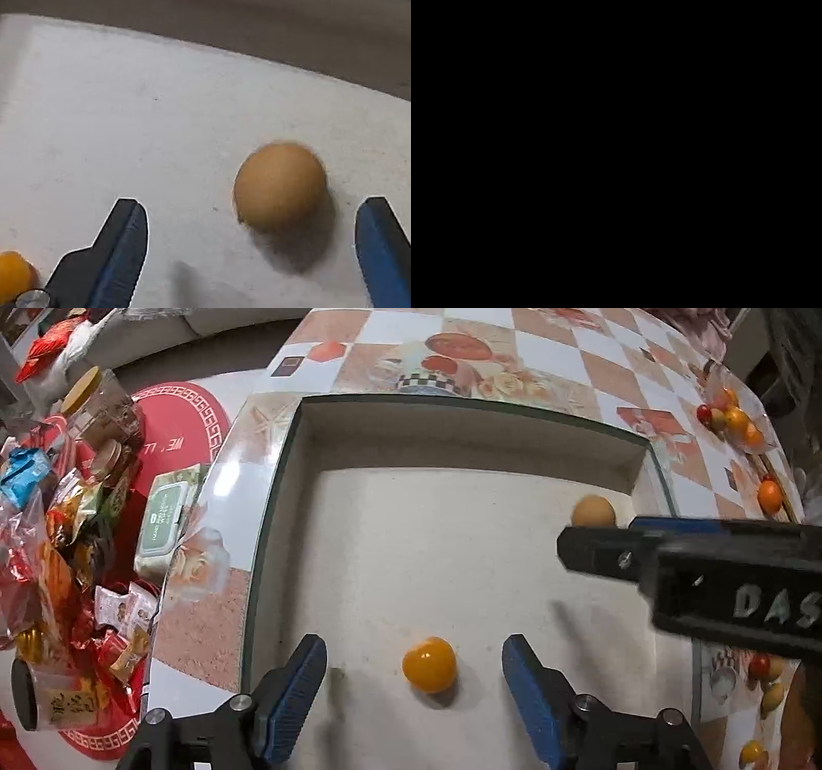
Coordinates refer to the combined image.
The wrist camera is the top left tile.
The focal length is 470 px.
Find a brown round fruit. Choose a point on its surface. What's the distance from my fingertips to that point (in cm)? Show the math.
Where the fingertips would meet: pixel (254, 221), depth ≈ 12.9 cm
Brown round fruit: pixel (280, 186), depth ≈ 11.5 cm
Forward = object depth - fingertip depth = 11.5 - 12.9 = -1.4 cm
Right of the fingertips ≈ 0.7 cm
Down from the fingertips ≈ -1.3 cm
Distance = sqrt(forward^2 + right^2 + down^2) = sqrt((-1.4)^2 + 0.7^2 + (-1.3)^2) = 2.0 cm
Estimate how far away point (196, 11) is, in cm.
16.0
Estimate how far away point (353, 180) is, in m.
0.14
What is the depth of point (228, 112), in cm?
15.0
